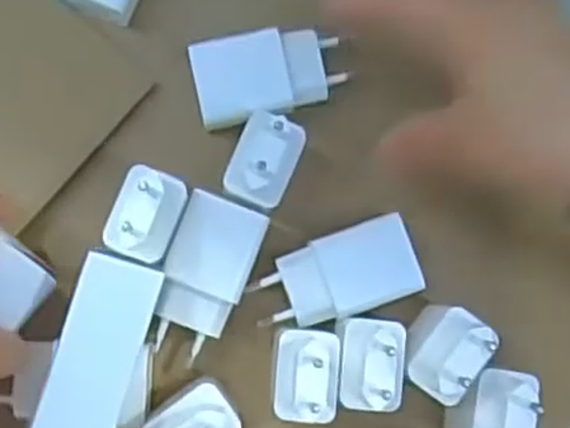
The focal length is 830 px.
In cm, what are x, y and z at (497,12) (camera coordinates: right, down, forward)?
(7.4, -7.0, 29.5)

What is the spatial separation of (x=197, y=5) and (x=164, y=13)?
0.017 metres

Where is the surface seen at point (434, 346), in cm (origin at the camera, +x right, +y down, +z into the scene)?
(6.5, 5.8, 36.5)

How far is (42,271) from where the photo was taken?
1.187 feet

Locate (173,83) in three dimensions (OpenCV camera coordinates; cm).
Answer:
(-5.6, -6.6, 41.9)

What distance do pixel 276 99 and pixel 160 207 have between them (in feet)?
0.263

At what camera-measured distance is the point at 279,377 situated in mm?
366

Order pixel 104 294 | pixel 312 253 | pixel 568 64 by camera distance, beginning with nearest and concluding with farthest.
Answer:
pixel 568 64, pixel 104 294, pixel 312 253

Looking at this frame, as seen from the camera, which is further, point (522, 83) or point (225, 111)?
point (225, 111)

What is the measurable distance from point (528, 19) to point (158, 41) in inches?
7.61

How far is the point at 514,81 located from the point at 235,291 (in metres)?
0.161

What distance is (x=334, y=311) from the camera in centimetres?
39.0

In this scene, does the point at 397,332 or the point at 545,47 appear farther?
the point at 397,332

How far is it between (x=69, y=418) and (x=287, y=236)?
0.464 ft

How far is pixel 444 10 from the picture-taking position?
0.989 feet

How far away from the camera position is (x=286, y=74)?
1.295 feet

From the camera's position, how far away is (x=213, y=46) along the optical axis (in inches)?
15.44

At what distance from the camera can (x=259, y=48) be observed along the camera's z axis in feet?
1.295

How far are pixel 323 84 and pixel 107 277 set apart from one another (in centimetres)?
14.2

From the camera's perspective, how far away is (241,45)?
0.393m

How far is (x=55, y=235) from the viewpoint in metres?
0.402

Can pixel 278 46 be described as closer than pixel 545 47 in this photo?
No

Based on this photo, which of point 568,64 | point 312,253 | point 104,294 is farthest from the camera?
point 312,253
